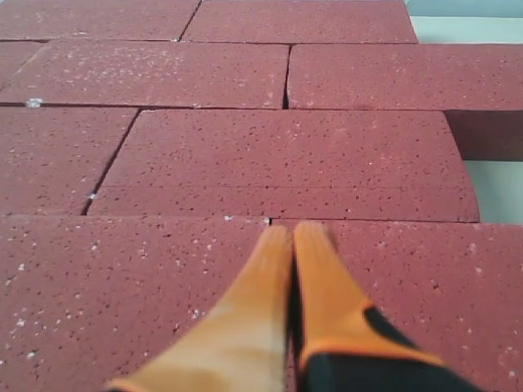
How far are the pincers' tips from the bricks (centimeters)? 21.7 cm.
